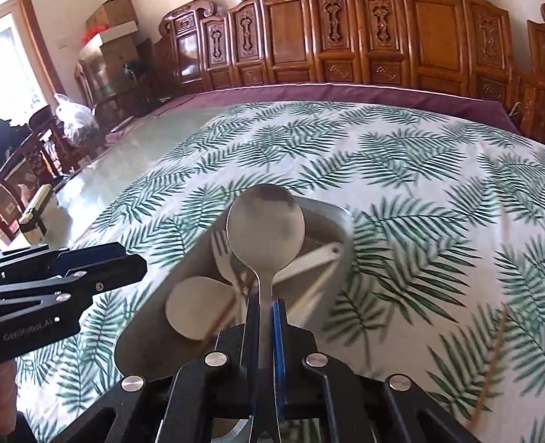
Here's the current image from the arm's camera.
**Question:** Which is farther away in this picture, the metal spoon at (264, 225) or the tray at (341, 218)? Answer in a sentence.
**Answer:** Comparing the tray at (341, 218) and the metal spoon at (264, 225), the more distant object is the tray.

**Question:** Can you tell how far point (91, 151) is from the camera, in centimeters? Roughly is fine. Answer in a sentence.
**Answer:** The depth of point (91, 151) is 141cm.

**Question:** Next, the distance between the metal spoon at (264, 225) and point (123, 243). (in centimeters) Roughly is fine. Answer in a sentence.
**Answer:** The Euclidean distance from the metal spoon at (264, 225) to point (123, 243) measures 29cm.

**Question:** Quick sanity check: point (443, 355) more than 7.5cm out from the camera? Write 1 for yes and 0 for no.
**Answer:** 1

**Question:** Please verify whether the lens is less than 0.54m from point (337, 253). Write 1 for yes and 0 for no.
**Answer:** 1

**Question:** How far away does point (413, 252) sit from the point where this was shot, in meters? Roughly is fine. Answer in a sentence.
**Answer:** The camera is separated from point (413, 252) by 0.24m.

